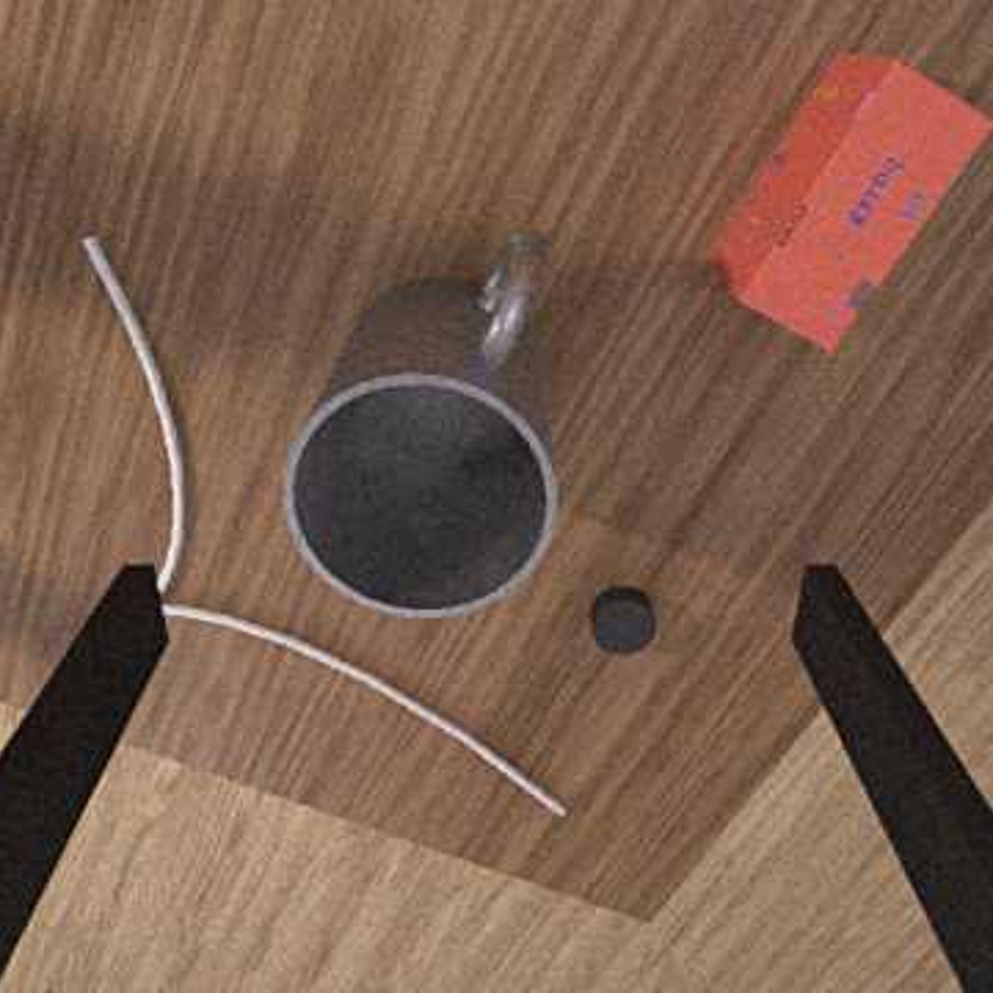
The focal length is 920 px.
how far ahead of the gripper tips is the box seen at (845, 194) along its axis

approx. 0.165 meters

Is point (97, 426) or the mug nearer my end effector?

the mug

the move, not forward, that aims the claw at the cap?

0.060 meters right, then 0.153 meters down

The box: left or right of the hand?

right

